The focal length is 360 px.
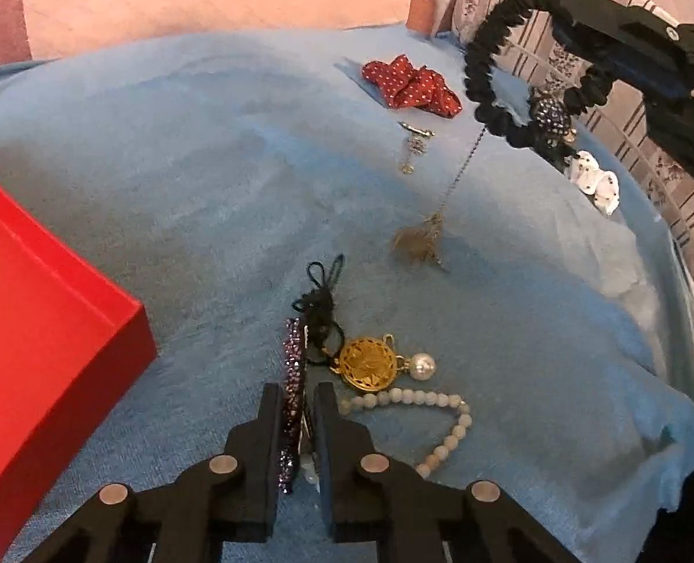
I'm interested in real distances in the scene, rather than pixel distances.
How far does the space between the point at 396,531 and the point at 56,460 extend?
106mm

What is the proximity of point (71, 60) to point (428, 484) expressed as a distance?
47.6 centimetres

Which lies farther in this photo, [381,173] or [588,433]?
[381,173]

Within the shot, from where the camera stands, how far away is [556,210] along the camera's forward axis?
0.295 m

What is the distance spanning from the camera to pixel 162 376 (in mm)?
118

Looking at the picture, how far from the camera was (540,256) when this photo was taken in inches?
9.36

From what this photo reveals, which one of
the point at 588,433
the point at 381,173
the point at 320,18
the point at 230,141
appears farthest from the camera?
the point at 320,18

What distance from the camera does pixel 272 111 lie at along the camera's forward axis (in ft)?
0.811

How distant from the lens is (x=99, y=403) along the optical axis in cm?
9.3

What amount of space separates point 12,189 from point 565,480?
0.349 m

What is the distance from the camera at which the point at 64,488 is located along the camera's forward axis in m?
0.079

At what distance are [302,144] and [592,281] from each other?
9.91 inches

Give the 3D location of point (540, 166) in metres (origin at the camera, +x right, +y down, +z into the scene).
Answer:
(0.220, -0.130, 0.344)

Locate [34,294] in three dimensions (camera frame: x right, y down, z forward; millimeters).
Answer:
(-136, 4, 112)

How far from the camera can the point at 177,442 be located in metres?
0.106

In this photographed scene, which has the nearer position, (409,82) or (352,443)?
(352,443)

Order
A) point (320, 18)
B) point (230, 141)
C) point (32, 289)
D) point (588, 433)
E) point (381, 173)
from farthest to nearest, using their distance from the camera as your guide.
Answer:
1. point (320, 18)
2. point (381, 173)
3. point (230, 141)
4. point (588, 433)
5. point (32, 289)

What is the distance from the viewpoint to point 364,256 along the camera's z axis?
0.184 meters

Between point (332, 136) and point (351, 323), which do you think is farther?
point (332, 136)

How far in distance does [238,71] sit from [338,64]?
123 mm

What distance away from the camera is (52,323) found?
110 mm

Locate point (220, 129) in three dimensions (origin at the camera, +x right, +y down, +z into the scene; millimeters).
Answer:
(-83, -105, 218)

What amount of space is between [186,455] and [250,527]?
0.194 feet
